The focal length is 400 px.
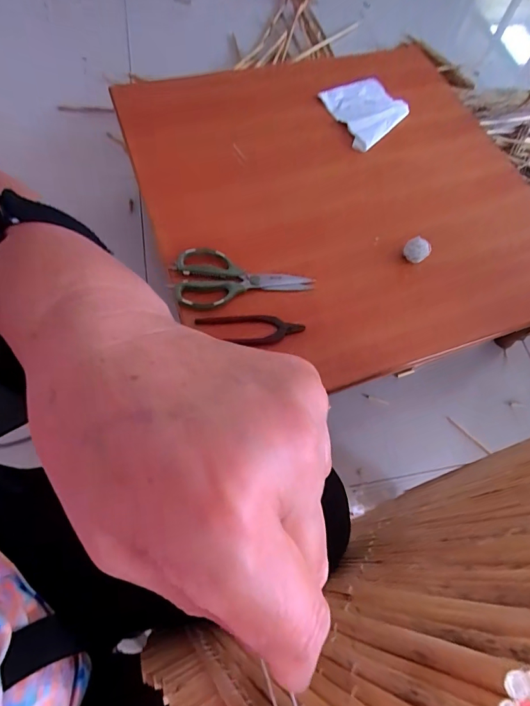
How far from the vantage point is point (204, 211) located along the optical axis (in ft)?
2.45

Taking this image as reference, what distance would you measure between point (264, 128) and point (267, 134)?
0.039 feet

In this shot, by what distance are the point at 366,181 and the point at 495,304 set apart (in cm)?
30.1

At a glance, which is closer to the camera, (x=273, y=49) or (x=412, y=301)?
(x=412, y=301)

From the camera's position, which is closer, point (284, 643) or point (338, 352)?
point (284, 643)

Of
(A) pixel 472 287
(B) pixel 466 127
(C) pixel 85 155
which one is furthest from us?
(C) pixel 85 155

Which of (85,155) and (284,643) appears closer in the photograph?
(284,643)

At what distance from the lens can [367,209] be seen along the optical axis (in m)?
0.67

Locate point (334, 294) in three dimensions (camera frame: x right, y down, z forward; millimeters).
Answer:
(104, -87, 590)

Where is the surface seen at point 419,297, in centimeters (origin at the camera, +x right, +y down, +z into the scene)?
(23.8, -8.6, 60.9)

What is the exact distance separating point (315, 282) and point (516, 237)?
1.199ft

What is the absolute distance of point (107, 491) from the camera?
9.1 cm

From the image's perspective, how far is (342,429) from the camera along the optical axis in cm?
78.2

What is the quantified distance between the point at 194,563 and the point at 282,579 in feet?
0.07

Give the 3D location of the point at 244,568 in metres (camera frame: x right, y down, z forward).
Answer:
(-0.004, 0.045, 0.082)

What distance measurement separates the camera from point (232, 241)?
766mm

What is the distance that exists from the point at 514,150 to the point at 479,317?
0.81 meters

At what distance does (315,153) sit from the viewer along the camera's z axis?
27.80 inches

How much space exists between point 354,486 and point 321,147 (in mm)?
608

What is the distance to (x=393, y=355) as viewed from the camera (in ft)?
1.85

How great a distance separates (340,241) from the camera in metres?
0.63

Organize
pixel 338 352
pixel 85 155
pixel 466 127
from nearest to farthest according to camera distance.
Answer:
pixel 338 352, pixel 466 127, pixel 85 155

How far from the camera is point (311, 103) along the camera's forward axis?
29.23 inches
